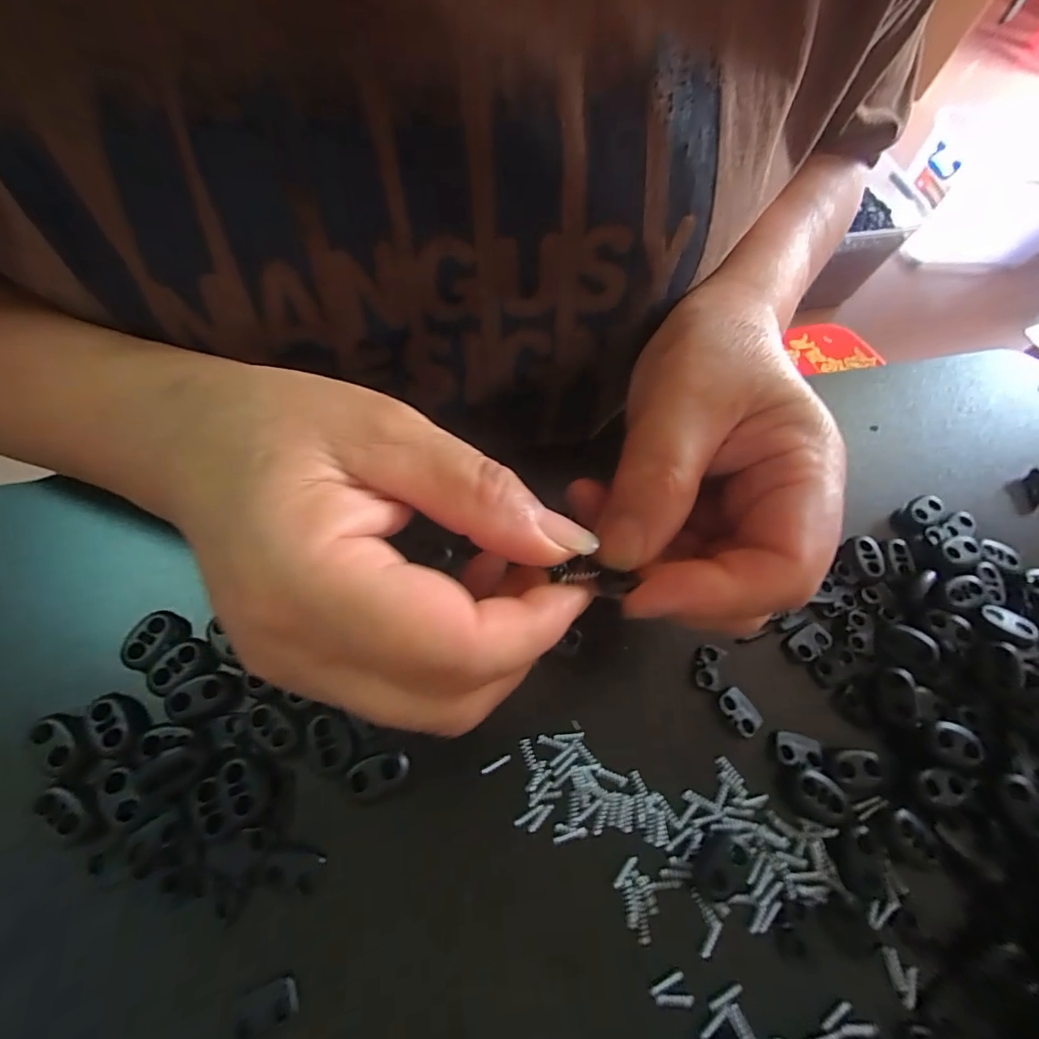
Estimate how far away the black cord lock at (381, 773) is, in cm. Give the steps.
Edges: (349, 789), (409, 760)
Physical span ≈ 2.3 cm
Apparent span = √((409 - 349)² + (789 - 760)²) = 67 px
Focal length ≈ 490 px
Depth = focal length × physical span / apparent span = 490 × 2.3 / 67 = 16.8 cm
